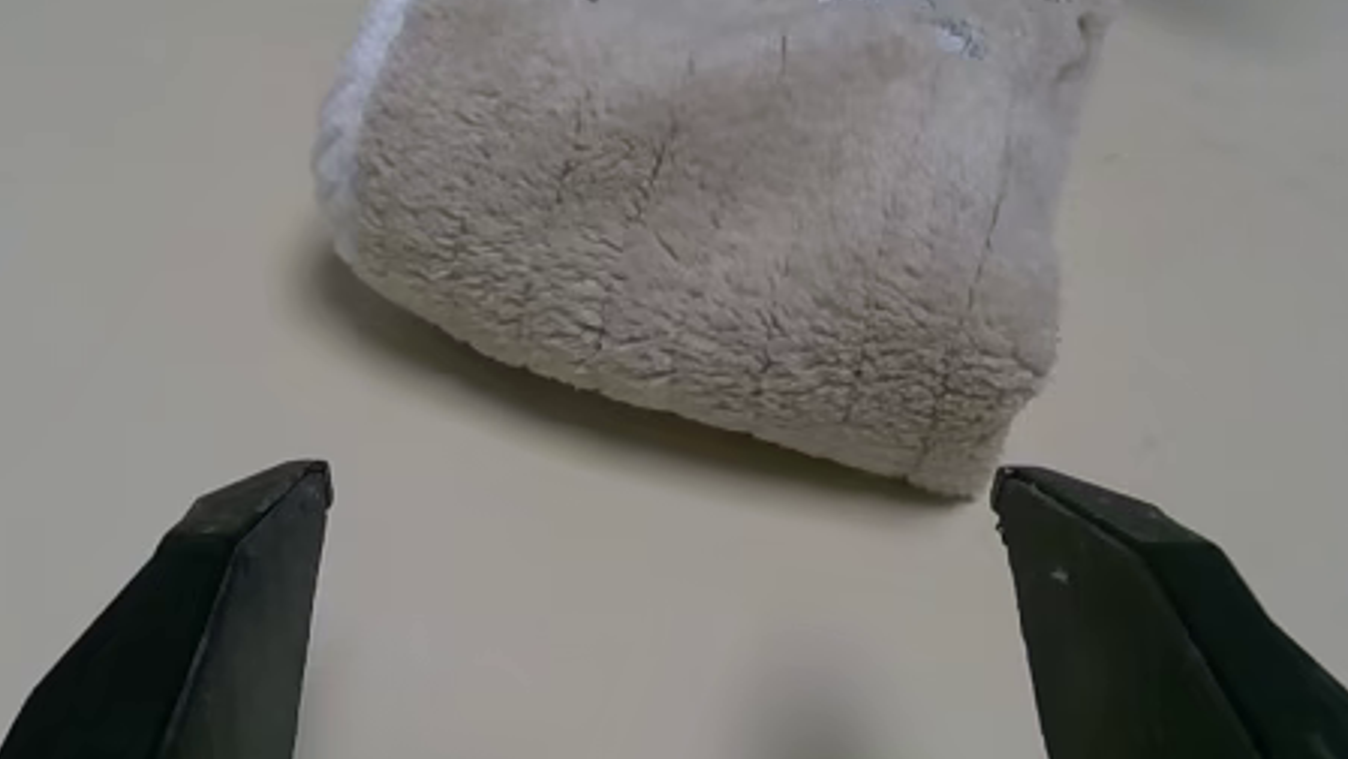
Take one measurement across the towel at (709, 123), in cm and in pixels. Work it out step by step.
Real span ≈ 12.0 cm
Edges: (347, 58), (1058, 187)
Apparent span = √((1058 − 347)² + (187 − 58)²) = 723 px
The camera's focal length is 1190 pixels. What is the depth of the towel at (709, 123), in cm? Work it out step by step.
Distance from the camera = focal length × real span / apparent span = 1190 × 12.0 / 723 = 19.8 cm
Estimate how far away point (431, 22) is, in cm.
19.9
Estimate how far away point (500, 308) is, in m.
0.202
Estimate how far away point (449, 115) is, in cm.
19.5
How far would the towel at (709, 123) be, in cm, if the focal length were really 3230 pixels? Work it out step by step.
Distance from the camera = focal length × real span / apparent span = 3230 × 12.0 / 723 = 53.6 cm
